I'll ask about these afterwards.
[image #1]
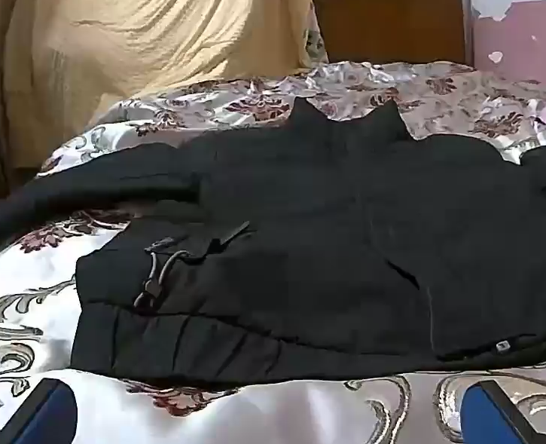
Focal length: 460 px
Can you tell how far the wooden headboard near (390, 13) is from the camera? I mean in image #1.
1.89 m
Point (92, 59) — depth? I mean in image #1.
1.37 m
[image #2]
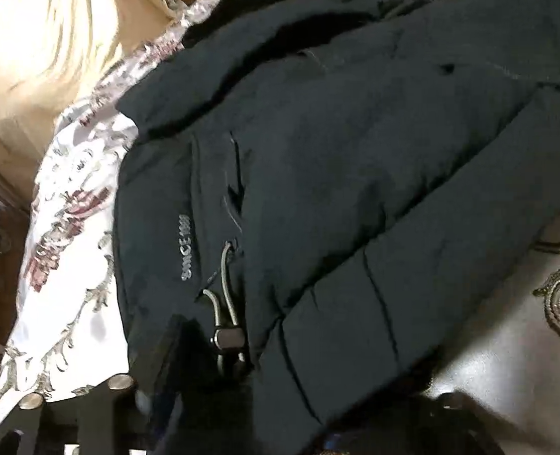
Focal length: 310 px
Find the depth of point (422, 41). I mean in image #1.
1.94 m
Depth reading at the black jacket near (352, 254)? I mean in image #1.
0.31 m
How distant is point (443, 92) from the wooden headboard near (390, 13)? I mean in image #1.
0.81 m
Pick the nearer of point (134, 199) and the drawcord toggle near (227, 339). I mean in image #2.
the drawcord toggle near (227, 339)
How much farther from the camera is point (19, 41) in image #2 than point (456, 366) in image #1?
0.63 m
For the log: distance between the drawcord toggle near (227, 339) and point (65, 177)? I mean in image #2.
0.48 m
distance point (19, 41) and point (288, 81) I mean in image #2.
1.49 m
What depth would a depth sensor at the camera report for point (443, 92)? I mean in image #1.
1.30 m
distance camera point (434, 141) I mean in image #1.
0.73 m
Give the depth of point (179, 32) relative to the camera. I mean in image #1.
1.49 m
